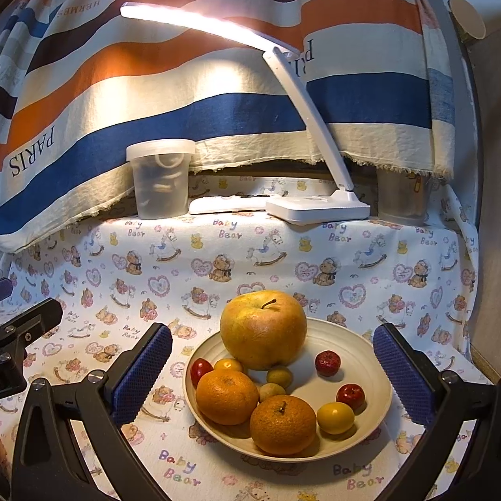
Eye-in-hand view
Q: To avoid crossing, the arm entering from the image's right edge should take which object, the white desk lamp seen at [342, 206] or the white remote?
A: the white desk lamp
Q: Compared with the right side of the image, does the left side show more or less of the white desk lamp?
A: less
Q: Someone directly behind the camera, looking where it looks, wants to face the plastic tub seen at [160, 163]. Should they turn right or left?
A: left
